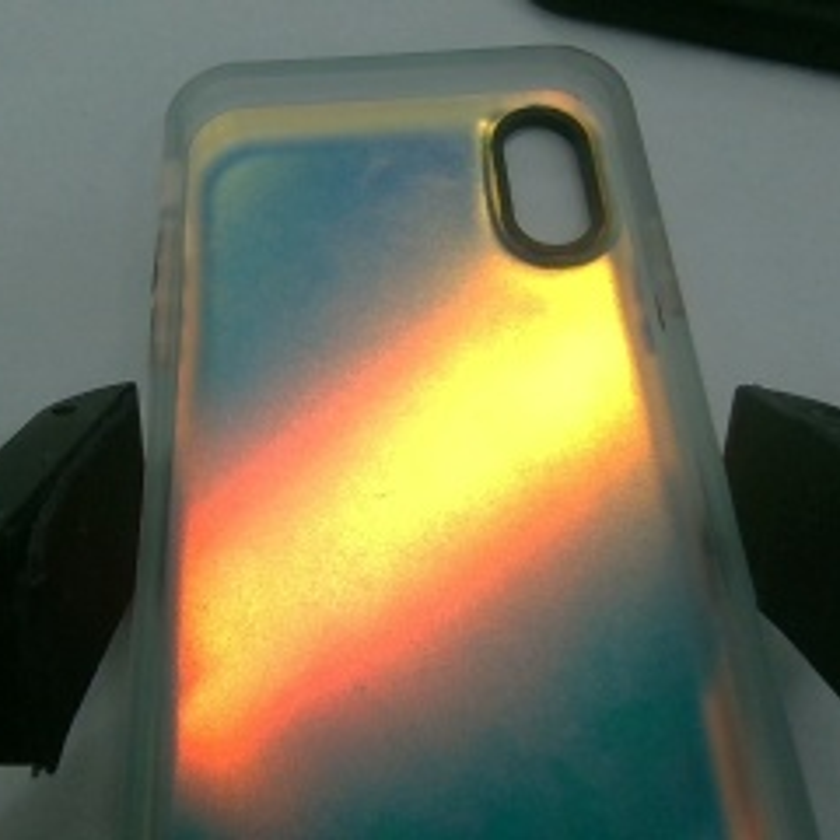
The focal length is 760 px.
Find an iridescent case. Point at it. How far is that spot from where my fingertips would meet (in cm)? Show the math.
Where the fingertips would meet: at (421, 433), depth: about 11.2 cm
Iridescent case: at (442, 631), depth: about 7.8 cm
Ahead = object depth - fingertip depth = 7.8 - 11.2 = -3.4 cm
Right of the fingertips: about -0.1 cm
Down from the fingertips: about 2.0 cm
Straight-line distance = sqrt(ahead^2 + right^2 + down^2) = sqrt((-3.4)^2 + (-0.1)^2 + 2.0^2) = 3.9 cm
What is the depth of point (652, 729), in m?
0.07
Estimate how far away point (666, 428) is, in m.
0.09
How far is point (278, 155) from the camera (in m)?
0.11
